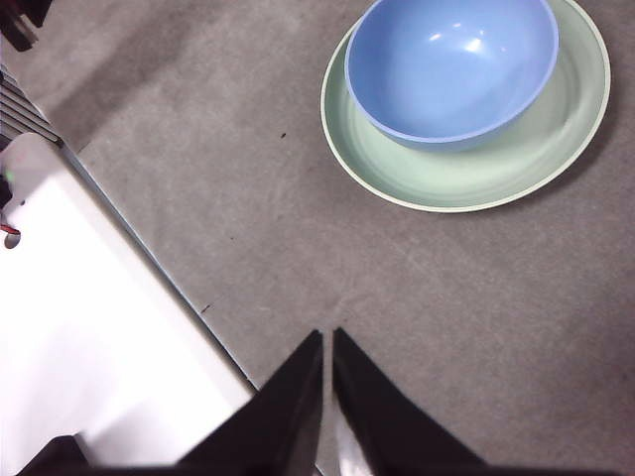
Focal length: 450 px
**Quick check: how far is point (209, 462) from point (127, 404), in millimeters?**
From point (209, 462) to point (127, 404) it is 323 mm.

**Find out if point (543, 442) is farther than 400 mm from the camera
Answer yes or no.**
No.

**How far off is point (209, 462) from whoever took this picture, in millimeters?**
The estimated depth of point (209, 462) from the camera is 66 mm.

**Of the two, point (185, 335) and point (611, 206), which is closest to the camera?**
Between point (185, 335) and point (611, 206), the one more in the foreground is point (611, 206).

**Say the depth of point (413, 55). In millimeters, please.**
The photo places point (413, 55) at a depth of 353 mm.

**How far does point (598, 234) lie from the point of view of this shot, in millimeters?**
Measured from the camera, point (598, 234) is 289 mm away.

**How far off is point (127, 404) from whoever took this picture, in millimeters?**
The photo places point (127, 404) at a depth of 344 mm.

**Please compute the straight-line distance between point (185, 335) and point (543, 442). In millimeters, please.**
Point (543, 442) lies at a distance from point (185, 335) of about 256 mm.

